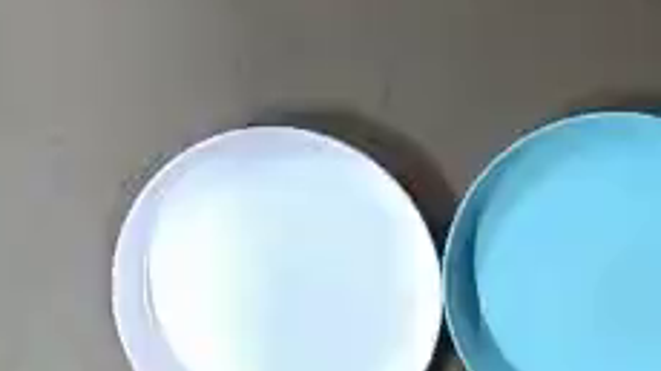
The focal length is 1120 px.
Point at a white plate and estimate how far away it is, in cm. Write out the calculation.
Position in the image: (280, 289)
Edges: (113, 293), (441, 293)
Span in pixels = 441 - 113 = 328 px
Real span ≈ 18.4 cm
Distance = focal length × real span / span in pixels = 1120 × 18.4 / 328 = 62.8 cm
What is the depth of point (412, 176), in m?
0.613
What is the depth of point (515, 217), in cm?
60.3
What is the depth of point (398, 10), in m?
0.606
